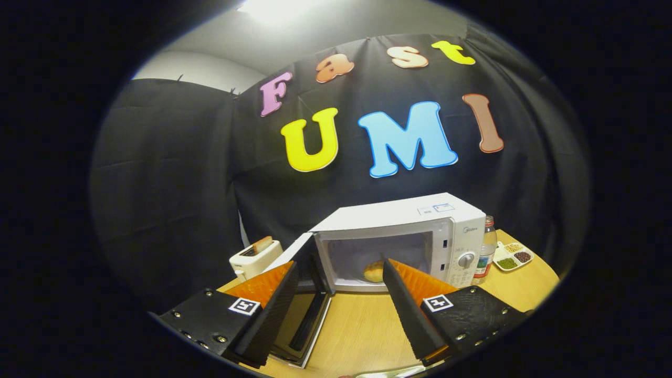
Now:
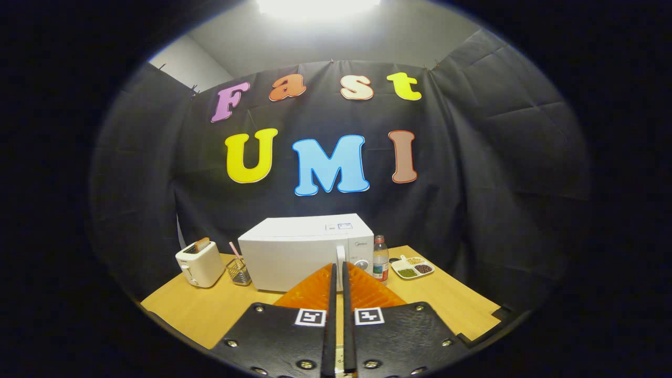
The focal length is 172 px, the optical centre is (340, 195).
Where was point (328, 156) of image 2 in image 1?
[403, 128]
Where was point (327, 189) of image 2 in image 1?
[409, 166]
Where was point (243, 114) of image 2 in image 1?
[294, 101]
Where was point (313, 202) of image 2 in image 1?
[393, 184]
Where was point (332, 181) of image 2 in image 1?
[413, 156]
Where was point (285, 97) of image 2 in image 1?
[334, 76]
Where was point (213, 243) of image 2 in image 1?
[276, 243]
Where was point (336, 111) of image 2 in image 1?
[396, 81]
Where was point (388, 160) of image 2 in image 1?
[470, 126]
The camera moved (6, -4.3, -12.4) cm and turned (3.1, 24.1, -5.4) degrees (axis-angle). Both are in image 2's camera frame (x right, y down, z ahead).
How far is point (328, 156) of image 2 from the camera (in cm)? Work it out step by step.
In image 1: (403, 128)
Lens distortion: too large to triangulate
Depth by eye ≈ 78.2 cm
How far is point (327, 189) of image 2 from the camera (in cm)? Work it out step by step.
In image 1: (409, 166)
Lens distortion: small
Corrected for the turn = (409, 166) rotated by (-3.1, -24.1, 5.4) degrees = (335, 180)
Disparity in y = 180 − 189 = -9 px, too small to triangulate
Depth by eye ≈ 78.8 cm
